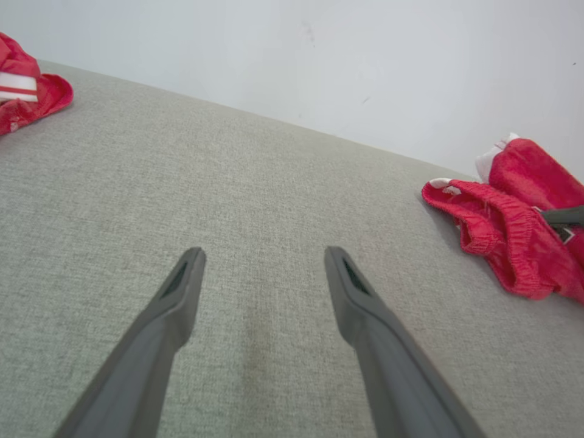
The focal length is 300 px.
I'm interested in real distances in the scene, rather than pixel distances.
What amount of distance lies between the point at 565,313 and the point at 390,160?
21.3 cm

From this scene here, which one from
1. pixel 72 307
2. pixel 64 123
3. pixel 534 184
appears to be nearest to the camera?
pixel 72 307

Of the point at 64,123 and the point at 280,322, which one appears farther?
the point at 64,123

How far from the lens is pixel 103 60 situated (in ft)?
1.681

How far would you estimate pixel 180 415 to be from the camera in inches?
4.35

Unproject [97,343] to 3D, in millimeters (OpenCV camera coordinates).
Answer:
(-79, 51, 114)

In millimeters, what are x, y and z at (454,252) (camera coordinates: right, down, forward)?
(128, 26, 254)

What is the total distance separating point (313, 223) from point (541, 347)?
172mm

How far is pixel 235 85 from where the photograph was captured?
57.8 cm

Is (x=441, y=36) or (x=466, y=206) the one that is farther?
(x=441, y=36)

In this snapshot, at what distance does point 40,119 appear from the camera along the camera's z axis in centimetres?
19.9

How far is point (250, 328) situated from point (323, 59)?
22.00 inches

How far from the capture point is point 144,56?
0.518 meters

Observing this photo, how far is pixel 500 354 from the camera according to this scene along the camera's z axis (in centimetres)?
19.5

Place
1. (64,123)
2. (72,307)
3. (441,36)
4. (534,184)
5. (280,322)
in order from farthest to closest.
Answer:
(441,36) → (534,184) → (64,123) → (280,322) → (72,307)

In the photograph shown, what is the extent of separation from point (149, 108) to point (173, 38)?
0.334 m

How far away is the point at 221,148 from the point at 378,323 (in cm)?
21.3

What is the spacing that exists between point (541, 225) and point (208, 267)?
0.235 metres

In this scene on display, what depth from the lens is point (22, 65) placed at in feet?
0.567

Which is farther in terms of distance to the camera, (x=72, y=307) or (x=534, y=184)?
(x=534, y=184)

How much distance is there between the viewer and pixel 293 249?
19.0 centimetres

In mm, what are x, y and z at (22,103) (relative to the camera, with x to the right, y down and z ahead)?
(-183, -79, 177)

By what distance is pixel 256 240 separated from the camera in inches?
7.25
